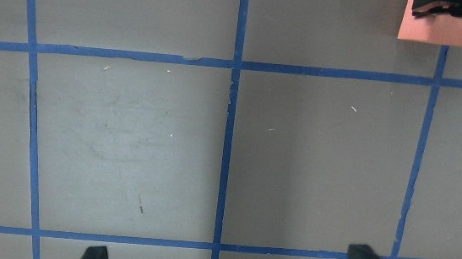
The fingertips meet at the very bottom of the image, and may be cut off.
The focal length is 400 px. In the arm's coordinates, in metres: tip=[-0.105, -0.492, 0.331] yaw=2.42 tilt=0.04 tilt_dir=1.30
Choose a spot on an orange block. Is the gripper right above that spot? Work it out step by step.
Orange block: at (442, 29)
Where the gripper would land: (209, 122)
Gap right in the image ≈ 0.237 m
Gap up in the image ≈ 0.102 m
Image right, in the arm's axes = (cos(yaw), sin(yaw)) = (cos(2.42), sin(2.42)) = (-0.751, 0.661)
Image up, in the arm's axes = (-sin(yaw), cos(yaw)) = (-0.661, -0.751)
Move = gap right · image right + gap up · image up = 0.237 · (-0.751, 0.661) + 0.102 · (-0.661, -0.751) = (-0.245, 0.080) m
New position = tip + move = (-0.105, -0.492) + (-0.245, 0.080) = (-0.350, -0.412) m
Length of the move = √((-0.245)² + 0.080²) = 0.258 m
Lined up (within 0.02 m)? 0.258 ≥ 0.02, so no
